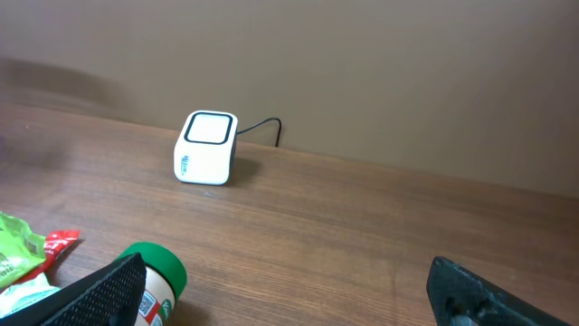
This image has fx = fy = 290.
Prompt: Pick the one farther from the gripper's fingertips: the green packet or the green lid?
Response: green packet

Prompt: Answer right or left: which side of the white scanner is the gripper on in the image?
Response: right

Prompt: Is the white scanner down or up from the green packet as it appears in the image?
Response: up

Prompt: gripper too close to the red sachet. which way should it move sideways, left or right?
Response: right

